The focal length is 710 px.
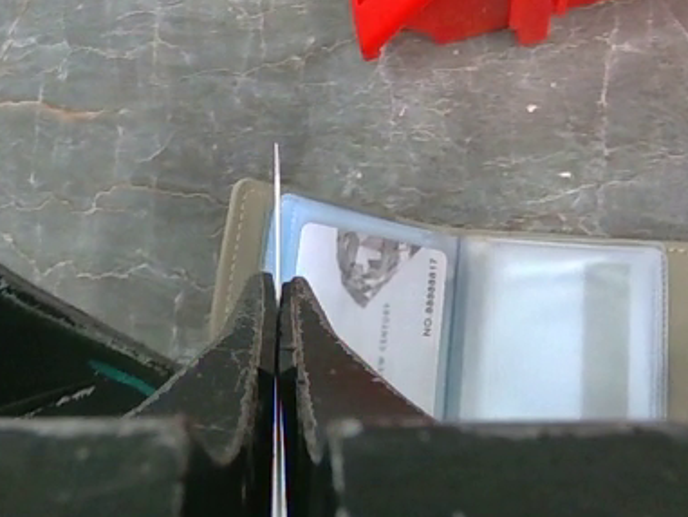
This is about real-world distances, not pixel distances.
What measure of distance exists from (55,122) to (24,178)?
1.06 inches

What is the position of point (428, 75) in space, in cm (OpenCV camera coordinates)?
(3.1, -6.7, 25.7)

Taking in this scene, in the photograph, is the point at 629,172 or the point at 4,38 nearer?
the point at 629,172

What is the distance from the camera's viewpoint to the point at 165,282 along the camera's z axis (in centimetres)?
26.6

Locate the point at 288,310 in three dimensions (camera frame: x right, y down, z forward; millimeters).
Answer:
(-10, 9, 126)

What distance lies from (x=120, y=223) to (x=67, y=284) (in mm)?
32

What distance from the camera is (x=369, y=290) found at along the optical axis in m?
0.226

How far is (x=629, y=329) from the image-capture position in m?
0.230

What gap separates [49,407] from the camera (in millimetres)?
163

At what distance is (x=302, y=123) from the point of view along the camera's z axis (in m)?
0.264

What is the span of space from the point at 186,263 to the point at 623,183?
0.156 meters

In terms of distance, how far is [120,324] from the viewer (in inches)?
10.52

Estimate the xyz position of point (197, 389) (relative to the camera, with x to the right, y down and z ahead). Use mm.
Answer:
(-19, 16, 90)

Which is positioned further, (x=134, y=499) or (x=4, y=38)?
(x=4, y=38)

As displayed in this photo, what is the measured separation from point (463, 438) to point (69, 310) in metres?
0.150

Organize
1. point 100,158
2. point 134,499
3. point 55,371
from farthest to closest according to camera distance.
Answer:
point 100,158
point 55,371
point 134,499

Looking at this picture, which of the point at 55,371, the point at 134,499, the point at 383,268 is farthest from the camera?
the point at 383,268

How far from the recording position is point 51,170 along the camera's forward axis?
11.16 inches

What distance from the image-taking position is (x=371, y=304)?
0.227m

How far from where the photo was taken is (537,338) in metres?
0.234

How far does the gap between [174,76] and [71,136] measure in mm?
51

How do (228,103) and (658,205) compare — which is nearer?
(658,205)

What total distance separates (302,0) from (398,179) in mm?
83
